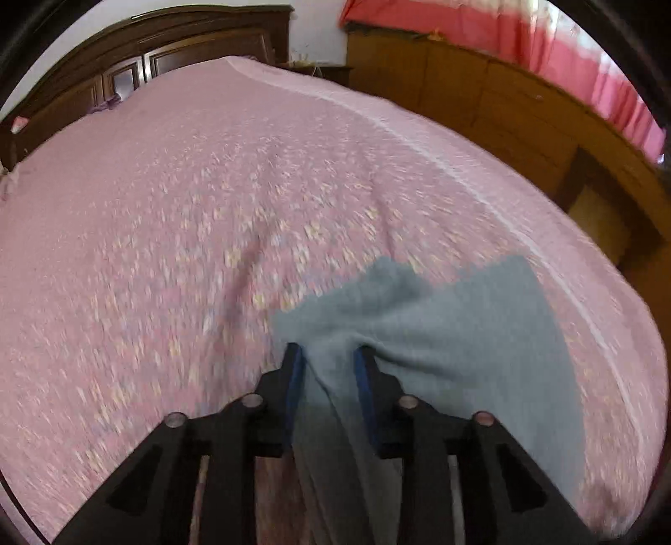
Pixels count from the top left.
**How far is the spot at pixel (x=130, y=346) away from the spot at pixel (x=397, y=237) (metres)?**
0.22 metres

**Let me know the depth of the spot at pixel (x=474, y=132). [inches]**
40 inches

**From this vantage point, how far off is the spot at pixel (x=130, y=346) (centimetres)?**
14 centimetres

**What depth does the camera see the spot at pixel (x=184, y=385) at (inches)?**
5 inches

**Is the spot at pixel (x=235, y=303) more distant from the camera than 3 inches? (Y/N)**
Y

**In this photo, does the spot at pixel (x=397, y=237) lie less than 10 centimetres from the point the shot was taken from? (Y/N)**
N

